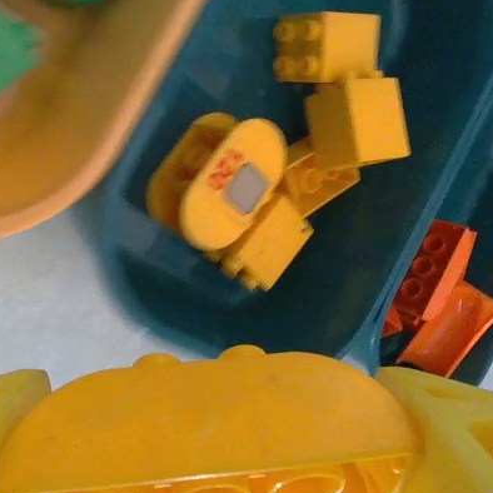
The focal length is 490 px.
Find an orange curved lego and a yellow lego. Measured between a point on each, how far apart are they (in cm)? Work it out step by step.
Orange curved lego: at (250, 427), depth ≈ 6.6 cm
Yellow lego: at (322, 46), depth ≈ 22.6 cm
Offset across the image ≈ 11.5 cm
Depth offset = 22.6 - 6.6 = 16.0 cm
Total distance = √(offset across the image² + depth offset²) = √(11.5² + 16.0²) = 19.7 cm
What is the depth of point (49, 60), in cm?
18.8
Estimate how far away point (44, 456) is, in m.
0.06
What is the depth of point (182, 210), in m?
0.21
